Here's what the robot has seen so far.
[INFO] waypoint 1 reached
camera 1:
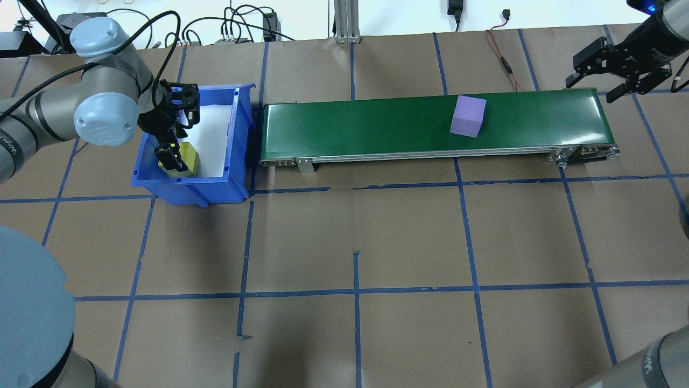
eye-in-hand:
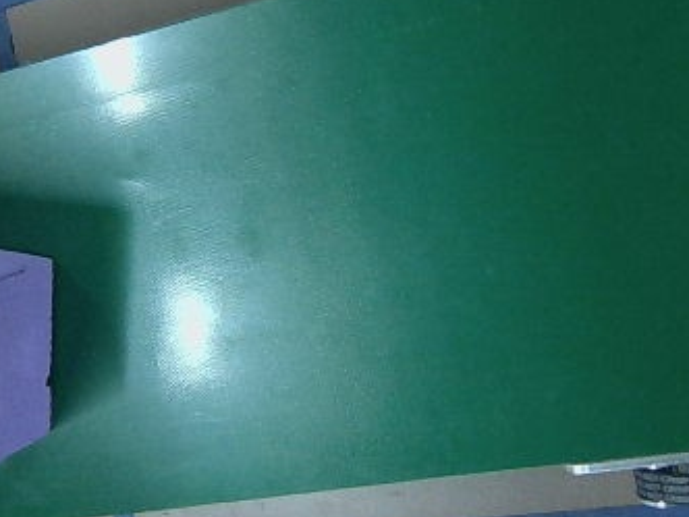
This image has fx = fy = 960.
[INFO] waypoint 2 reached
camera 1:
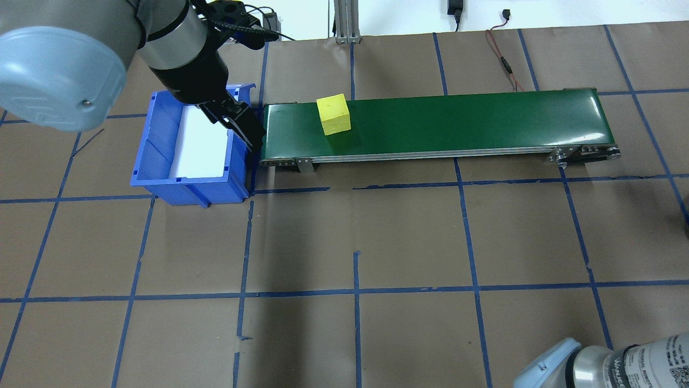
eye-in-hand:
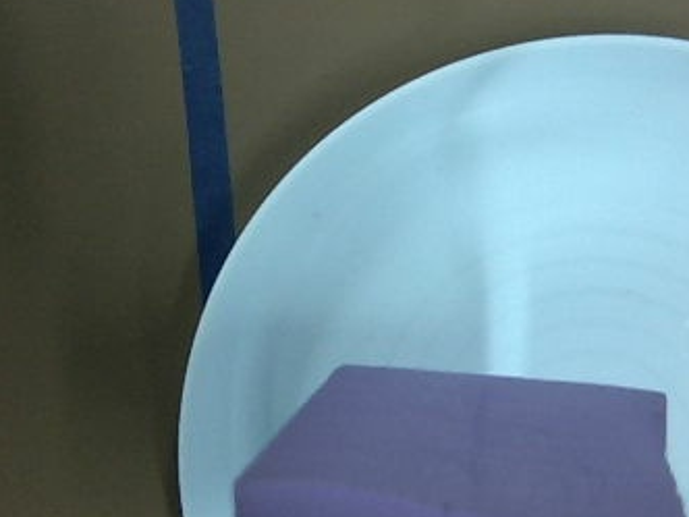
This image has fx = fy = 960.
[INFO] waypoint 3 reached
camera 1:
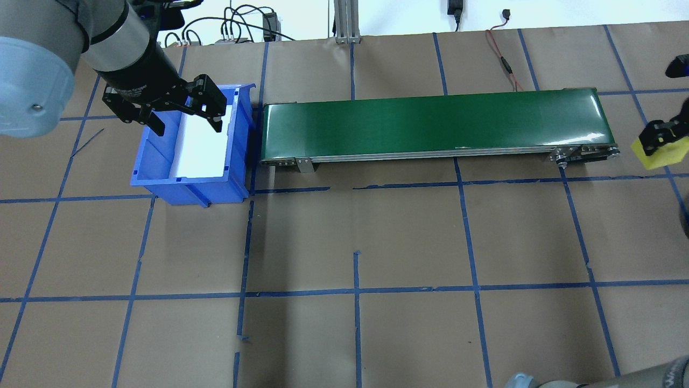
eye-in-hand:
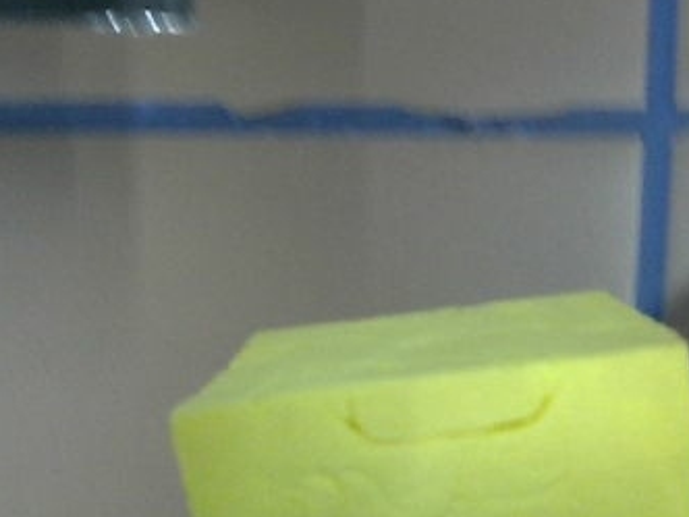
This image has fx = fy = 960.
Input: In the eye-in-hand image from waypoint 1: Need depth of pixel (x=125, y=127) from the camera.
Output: about 29.7 cm
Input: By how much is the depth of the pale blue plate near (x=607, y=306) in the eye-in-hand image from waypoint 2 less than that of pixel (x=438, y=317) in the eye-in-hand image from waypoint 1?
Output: 5.5 cm
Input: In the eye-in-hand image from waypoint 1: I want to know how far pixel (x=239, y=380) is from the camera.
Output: about 30.0 cm
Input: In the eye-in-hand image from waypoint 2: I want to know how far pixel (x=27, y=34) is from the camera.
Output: about 24.6 cm
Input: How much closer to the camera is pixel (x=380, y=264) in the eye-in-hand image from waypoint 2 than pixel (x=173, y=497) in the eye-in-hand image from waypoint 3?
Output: 8.0 cm
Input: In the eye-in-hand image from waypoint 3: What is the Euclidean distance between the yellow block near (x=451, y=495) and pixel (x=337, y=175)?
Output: about 18.4 cm
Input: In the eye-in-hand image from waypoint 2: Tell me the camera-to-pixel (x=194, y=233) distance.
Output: about 24.3 cm
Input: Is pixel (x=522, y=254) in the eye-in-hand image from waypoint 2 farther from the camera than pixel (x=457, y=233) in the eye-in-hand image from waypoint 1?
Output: no
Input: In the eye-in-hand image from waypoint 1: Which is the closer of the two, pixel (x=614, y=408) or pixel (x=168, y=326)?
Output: pixel (x=614, y=408)
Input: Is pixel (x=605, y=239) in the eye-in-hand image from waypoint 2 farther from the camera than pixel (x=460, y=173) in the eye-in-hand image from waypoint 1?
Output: no
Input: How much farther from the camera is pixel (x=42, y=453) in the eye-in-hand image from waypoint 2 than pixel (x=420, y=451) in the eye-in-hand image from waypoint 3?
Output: 14.1 cm
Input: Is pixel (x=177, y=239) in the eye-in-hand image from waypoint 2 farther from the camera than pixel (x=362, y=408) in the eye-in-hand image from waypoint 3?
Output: yes
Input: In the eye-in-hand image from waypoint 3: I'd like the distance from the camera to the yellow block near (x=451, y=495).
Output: about 11.7 cm
